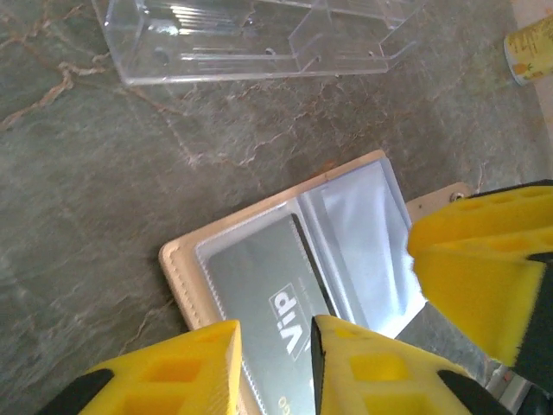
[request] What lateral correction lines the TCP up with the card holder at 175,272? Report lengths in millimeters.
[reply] left 37 millimeters
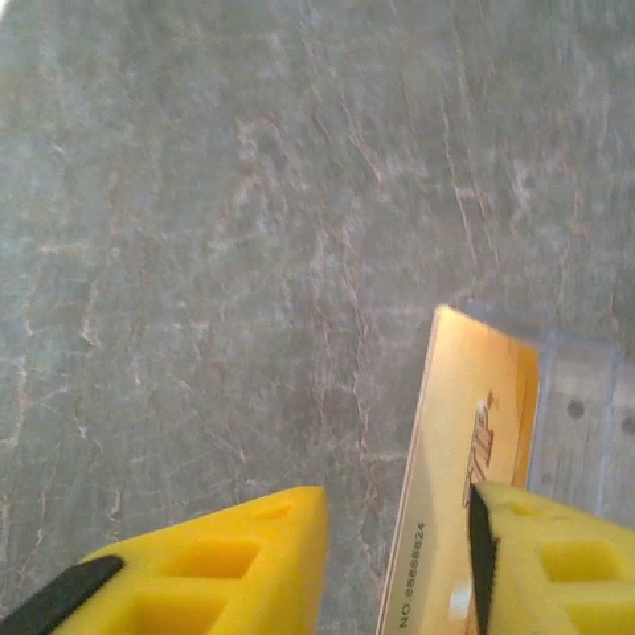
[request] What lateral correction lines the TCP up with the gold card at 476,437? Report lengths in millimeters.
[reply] right 25 millimeters
